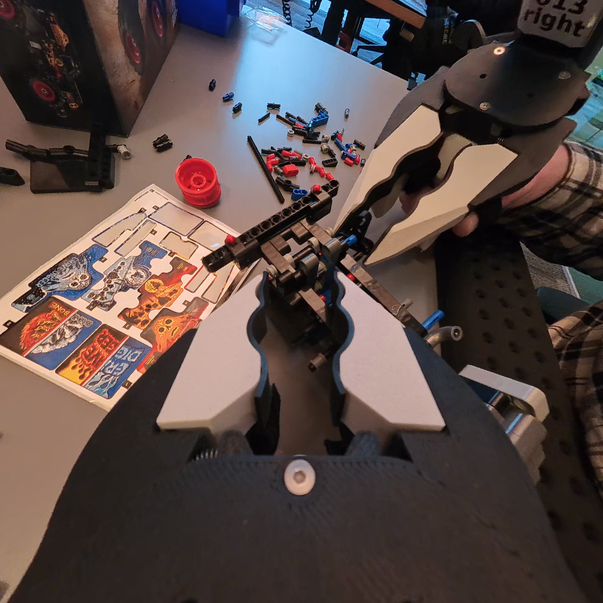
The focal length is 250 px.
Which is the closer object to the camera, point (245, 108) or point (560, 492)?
point (560, 492)

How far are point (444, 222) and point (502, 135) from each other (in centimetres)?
6.7

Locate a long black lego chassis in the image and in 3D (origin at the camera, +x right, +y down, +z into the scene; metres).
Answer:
(280, 228), at (-0.013, -0.045, 0.157)

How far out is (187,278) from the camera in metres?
0.18

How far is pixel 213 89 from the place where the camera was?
29.4cm

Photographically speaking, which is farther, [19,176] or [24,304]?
[19,176]

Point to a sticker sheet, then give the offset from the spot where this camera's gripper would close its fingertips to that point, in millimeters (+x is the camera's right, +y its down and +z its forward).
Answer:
(98, 293), offset (-126, 11, 5)

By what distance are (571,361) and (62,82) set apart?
18.31 inches

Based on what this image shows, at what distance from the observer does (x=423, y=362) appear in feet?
0.26

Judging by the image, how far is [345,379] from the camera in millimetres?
73

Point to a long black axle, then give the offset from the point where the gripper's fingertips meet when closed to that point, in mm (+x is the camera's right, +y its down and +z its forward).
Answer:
(264, 169), offset (-36, -114, 98)

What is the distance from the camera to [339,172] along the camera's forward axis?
28.6 centimetres

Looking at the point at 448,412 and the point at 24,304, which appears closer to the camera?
the point at 448,412

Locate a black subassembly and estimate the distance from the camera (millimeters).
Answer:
(65, 160), 193 millimeters

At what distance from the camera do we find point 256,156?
257 mm

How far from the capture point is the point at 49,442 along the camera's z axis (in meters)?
0.12

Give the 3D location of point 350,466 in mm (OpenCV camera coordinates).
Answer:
(10, 33, 51)

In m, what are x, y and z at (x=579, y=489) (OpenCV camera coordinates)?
(0.172, 0.116, 0.157)

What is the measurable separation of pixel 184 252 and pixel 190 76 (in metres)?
0.26

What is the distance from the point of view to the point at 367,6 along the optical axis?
1.12m

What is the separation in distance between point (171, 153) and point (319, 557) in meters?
0.29
